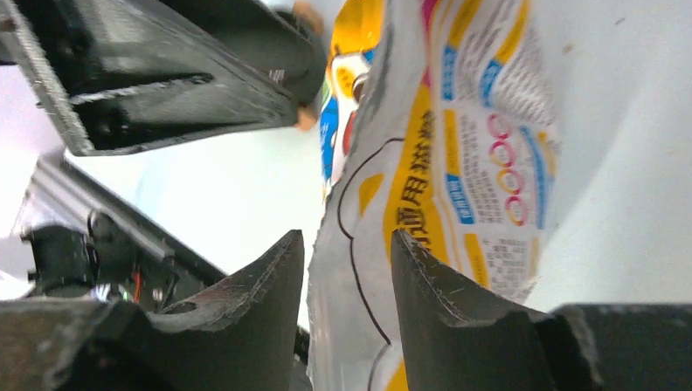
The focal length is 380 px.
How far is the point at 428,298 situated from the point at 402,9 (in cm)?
14.0

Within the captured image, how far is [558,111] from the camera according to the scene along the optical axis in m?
0.362

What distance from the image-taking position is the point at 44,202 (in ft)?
2.208

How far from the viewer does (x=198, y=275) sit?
523 millimetres

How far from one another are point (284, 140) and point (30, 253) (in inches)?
12.56

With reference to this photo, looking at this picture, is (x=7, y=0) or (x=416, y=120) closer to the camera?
(x=7, y=0)

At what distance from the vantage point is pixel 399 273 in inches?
4.79

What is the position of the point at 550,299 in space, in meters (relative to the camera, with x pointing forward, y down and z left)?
(0.350, 0.098, -0.193)

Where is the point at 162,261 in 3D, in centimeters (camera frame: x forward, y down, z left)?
(54.0, 9.5, 26.4)

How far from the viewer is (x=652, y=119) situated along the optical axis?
0.331 metres

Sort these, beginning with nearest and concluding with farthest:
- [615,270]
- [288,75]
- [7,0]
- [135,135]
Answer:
[7,0] < [135,135] < [615,270] < [288,75]

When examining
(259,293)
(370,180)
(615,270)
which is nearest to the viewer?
(259,293)

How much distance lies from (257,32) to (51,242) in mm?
422

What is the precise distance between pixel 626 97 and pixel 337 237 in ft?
1.078

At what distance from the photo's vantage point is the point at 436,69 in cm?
22.0

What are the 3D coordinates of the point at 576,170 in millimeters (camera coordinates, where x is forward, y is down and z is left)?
(352, -24, -218)

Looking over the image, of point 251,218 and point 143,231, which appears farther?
point 143,231

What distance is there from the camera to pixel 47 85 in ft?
0.425

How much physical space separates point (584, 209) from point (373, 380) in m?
0.290

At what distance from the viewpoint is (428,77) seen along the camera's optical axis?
0.679 feet

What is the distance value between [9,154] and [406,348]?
2.692 ft

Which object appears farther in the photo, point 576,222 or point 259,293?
point 576,222

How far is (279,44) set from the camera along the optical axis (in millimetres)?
207
